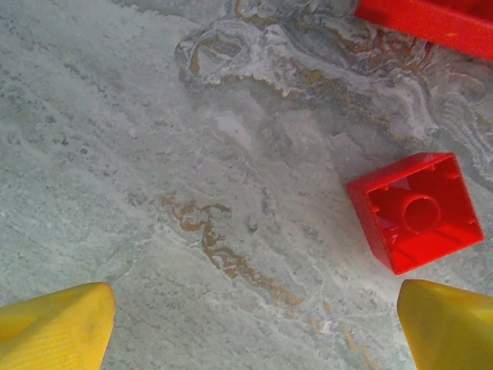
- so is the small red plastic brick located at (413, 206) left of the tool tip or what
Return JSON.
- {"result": false}
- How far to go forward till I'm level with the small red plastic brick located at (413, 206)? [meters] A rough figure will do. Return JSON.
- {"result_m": 0.02}
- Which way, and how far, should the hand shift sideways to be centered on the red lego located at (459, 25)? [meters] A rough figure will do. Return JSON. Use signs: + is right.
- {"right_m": 0.07}
